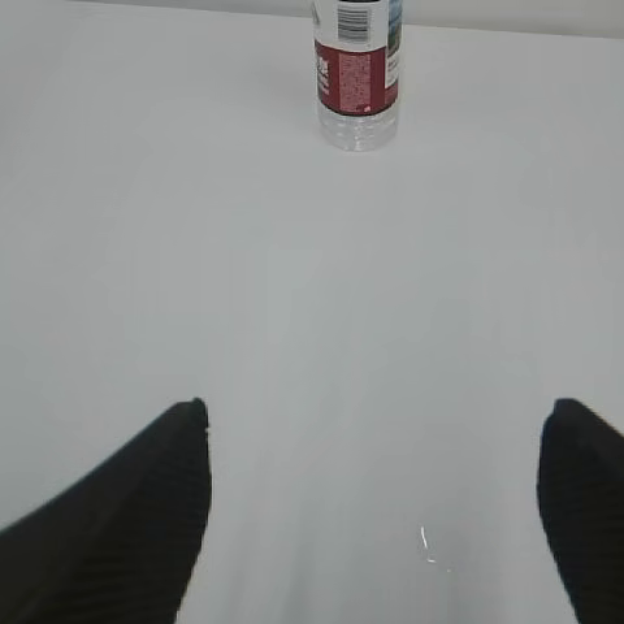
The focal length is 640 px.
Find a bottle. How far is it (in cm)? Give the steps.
Position in the image: (358, 73)
Endpoints: (316, 76), (398, 76)
Size in the image = 398 - 316 = 82 px
Real size ≈ 6.0 cm
Depth = focal length × real size / size in the image = 640 × 6.0 / 82 = 46.8 cm
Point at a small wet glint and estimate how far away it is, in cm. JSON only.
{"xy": [424, 544], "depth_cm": 32.4}
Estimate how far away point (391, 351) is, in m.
0.392
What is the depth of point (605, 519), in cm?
9.2
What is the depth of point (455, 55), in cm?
58.9
